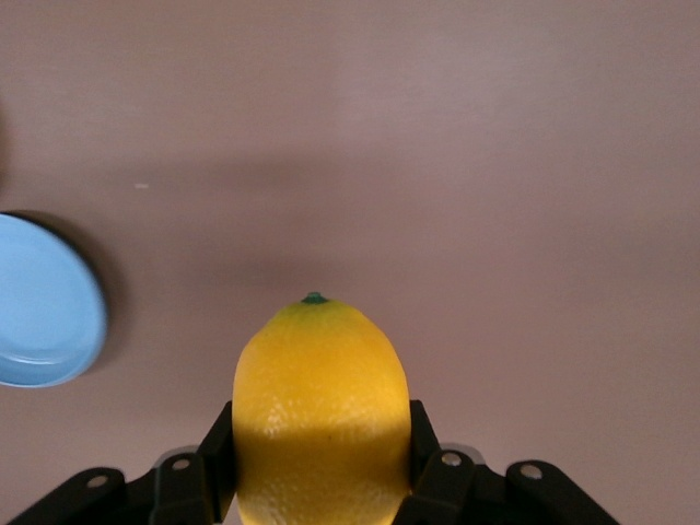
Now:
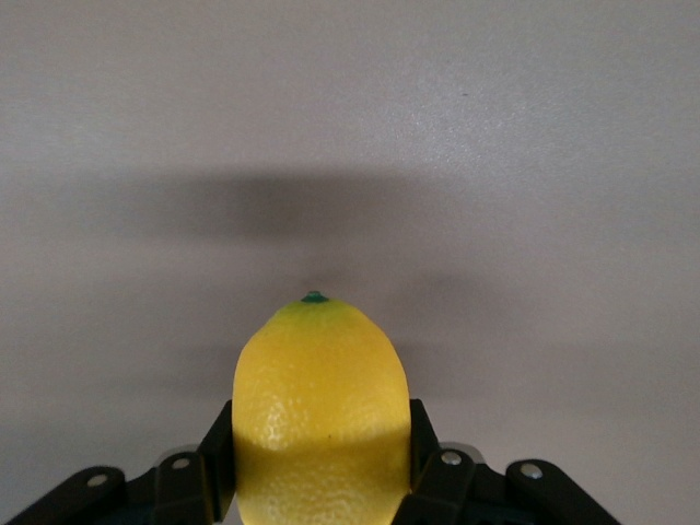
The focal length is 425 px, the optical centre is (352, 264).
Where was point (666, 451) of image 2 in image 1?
[675, 257]
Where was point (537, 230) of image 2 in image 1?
[616, 146]
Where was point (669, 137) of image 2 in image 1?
[683, 97]
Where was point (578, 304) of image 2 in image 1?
[634, 182]
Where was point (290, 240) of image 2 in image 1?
[495, 156]
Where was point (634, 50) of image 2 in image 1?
[668, 56]
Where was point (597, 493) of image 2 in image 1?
[640, 282]
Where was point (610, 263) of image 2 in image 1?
[651, 160]
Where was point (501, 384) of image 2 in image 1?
[595, 226]
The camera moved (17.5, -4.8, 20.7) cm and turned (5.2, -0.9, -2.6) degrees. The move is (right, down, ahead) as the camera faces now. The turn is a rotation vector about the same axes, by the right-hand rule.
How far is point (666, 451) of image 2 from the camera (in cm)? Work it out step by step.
Same point in image 1: (675, 257)
Lens distortion: small
Corrected for the turn = (675, 257) rotated by (-5.2, 0.9, 2.6) degrees = (686, 311)
Shift in y = 311 - 451 = -140 px
Pixels from centre = 311 - 264 = 47 px
Depth = (focal length · move down - pixels from centre · move ahead) / shift = (425 · (-4.8) - 47 · 20.7) / (-140) = (-2040 - 972.9) / (-140) = -3012.9 / (-140) = 21.5 cm
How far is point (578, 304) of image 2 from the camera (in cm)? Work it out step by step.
Same point in image 1: (634, 182)
Lens distortion: small
Corrected for the turn = (634, 182) rotated by (-5.2, 0.9, 2.6) degrees = (643, 234)
Shift in y = 234 - 304 = -70 px
Pixels from centre = 234 - 264 = -30 px
Depth = (focal length · move down - pixels from centre · move ahead) / shift = (425 · (-4.8) - (-30) · 20.7) / (-70) = (-2040 - (-621)) / (-70) = -1419 / (-70) = 20.3 cm
